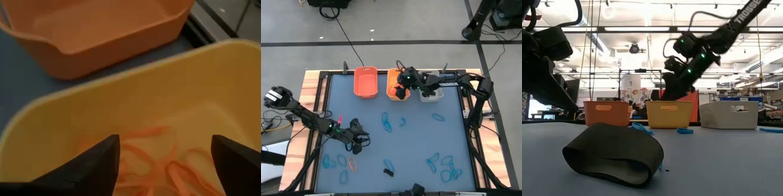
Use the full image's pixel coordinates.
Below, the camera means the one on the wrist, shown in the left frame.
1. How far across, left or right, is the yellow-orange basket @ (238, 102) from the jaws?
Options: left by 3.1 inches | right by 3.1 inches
right by 3.1 inches
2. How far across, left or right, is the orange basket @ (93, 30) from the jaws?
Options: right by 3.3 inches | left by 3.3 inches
left by 3.3 inches
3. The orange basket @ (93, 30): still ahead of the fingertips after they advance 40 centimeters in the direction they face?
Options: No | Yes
No
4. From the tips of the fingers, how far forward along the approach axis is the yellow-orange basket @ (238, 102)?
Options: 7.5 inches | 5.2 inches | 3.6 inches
3.6 inches
